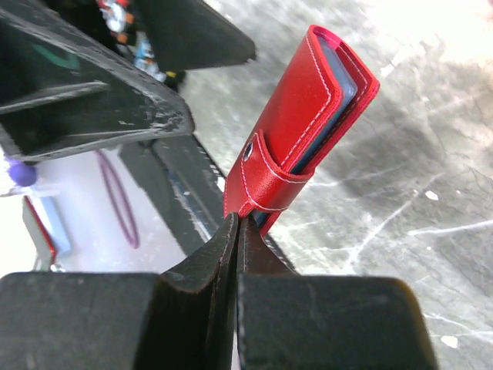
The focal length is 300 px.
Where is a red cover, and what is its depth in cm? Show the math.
Position in the image: (306, 96)
Endpoints: (258, 210), (350, 48)
Size in pixels = sqrt((350 - 258)^2 + (210 - 48)^2) = 186 px
Real size: about 7.7 cm
Depth = focal length * real size / size in pixels = 300 * 7.7 / 186 = 12.4 cm
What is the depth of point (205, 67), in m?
0.201
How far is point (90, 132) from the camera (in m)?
0.133
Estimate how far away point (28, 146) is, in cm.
13.1
